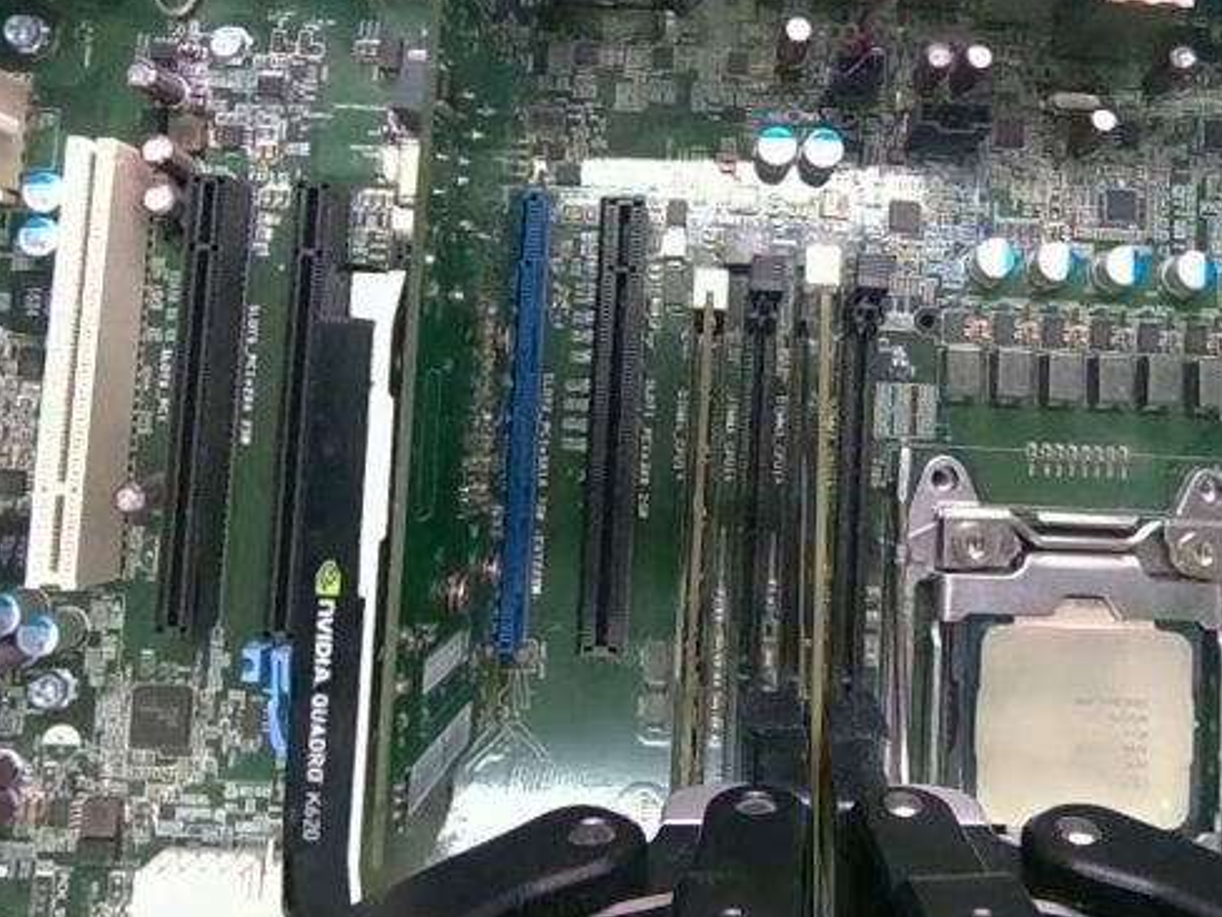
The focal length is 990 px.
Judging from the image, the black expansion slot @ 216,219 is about 88 millimeters long.
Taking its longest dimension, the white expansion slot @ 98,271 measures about 85 millimeters.
